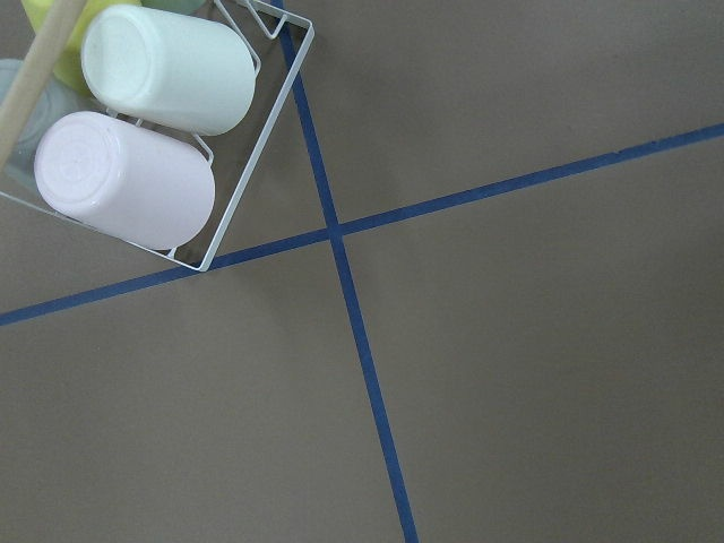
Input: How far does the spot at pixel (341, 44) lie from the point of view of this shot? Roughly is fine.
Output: That's 444 millimeters.
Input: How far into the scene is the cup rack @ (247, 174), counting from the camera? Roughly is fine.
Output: About 436 millimeters.
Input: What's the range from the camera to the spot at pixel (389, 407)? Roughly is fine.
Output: Looks like 411 millimeters.
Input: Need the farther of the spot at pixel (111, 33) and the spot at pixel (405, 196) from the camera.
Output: The spot at pixel (405, 196) is further.
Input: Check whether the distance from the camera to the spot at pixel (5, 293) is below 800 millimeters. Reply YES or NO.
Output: YES.
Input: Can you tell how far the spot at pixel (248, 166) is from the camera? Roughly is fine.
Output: Close to 436 millimeters.
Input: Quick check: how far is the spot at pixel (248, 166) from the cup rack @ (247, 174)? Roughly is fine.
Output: Roughly 7 millimeters.
